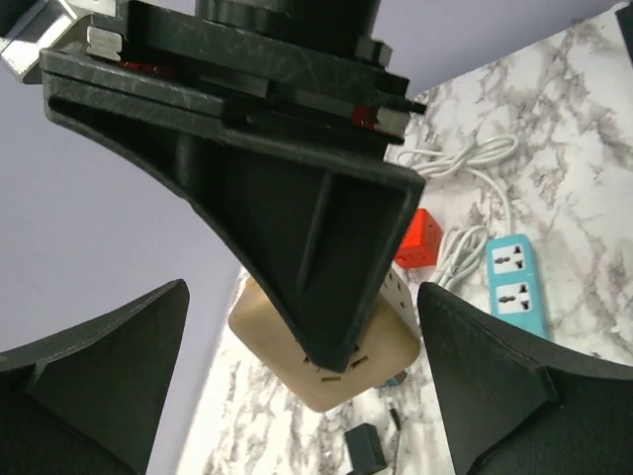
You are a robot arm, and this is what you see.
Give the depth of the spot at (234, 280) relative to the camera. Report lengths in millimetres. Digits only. 837
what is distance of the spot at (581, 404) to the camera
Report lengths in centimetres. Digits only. 5.8
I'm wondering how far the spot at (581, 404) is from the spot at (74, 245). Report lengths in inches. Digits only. 27.0
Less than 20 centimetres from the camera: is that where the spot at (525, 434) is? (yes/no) Yes
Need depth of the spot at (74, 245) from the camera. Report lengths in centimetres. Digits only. 59.9
